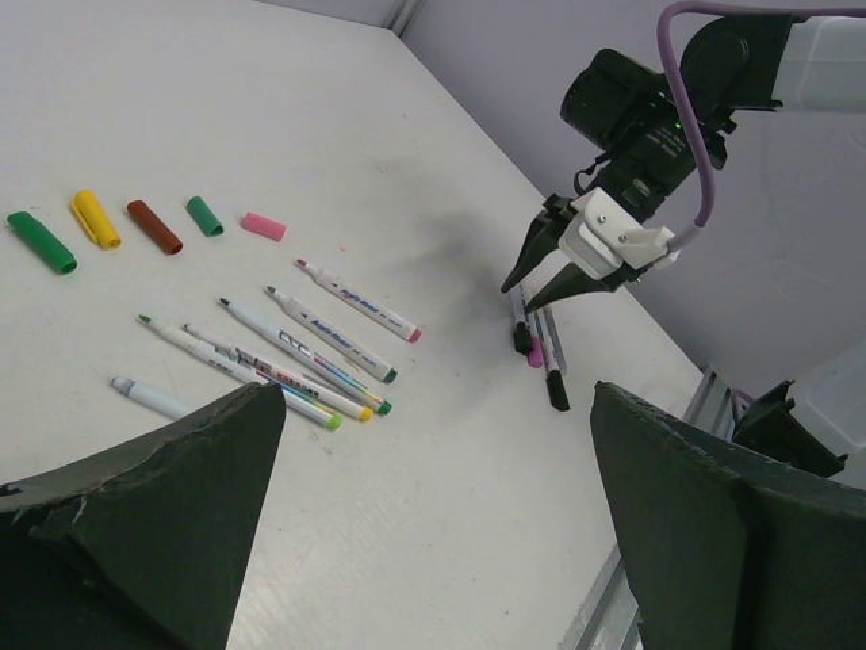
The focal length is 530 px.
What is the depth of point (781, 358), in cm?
69.5
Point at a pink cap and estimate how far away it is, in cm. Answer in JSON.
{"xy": [253, 222], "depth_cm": 40.2}
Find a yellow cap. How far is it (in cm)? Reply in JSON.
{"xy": [88, 210], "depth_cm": 32.7}
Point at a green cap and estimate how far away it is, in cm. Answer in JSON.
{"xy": [29, 229], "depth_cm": 29.9}
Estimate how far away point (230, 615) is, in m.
0.116
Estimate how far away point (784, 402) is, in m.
0.418
